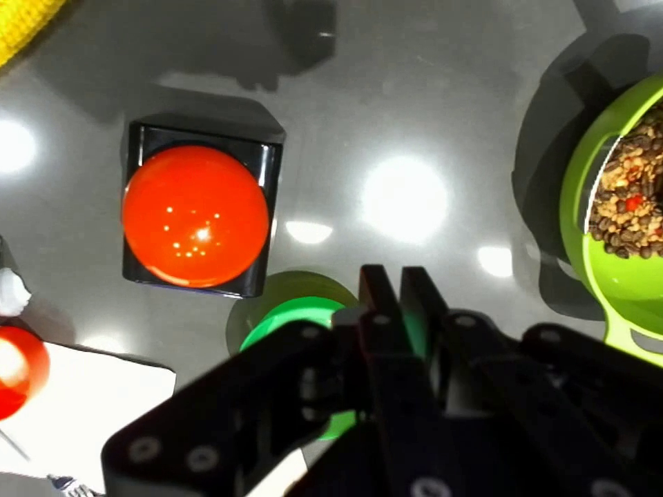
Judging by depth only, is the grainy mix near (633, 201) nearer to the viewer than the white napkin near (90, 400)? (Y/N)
Y

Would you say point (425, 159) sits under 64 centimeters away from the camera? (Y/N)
Y

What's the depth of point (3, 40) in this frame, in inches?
13.1 inches

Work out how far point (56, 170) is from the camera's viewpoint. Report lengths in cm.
38.3 centimeters

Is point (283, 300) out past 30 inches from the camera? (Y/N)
N

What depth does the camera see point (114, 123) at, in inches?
14.7 inches

